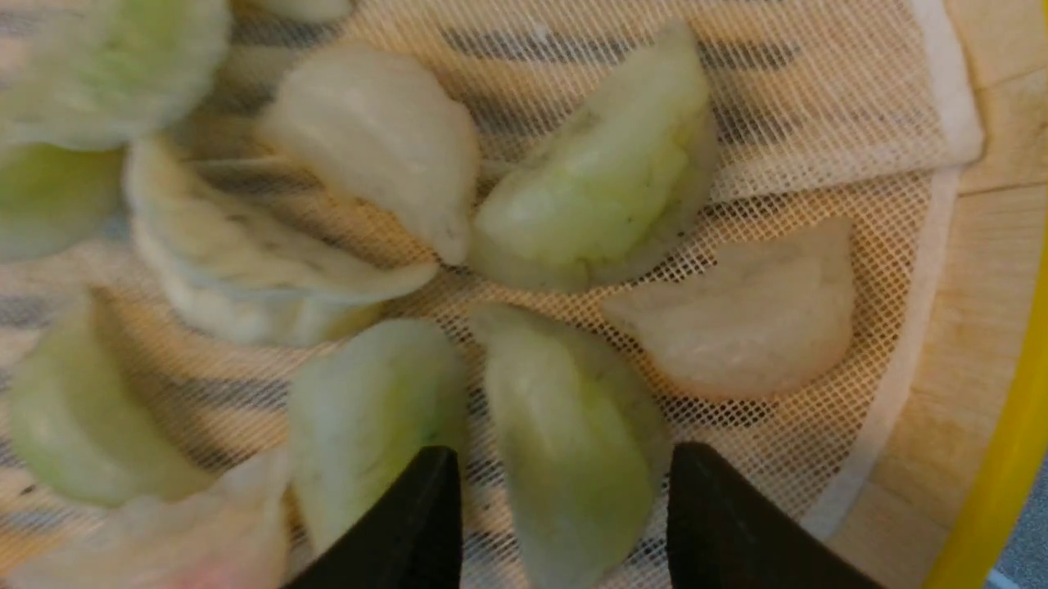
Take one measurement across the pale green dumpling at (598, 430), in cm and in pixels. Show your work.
Physical size ≈ 3.0 cm
Edges: (498, 454), (664, 416)
Size in pixels = √((664 − 498)² + (454 − 416)²) = 170 px
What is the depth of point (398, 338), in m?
0.120
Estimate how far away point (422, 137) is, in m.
0.121
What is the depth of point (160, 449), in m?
0.135
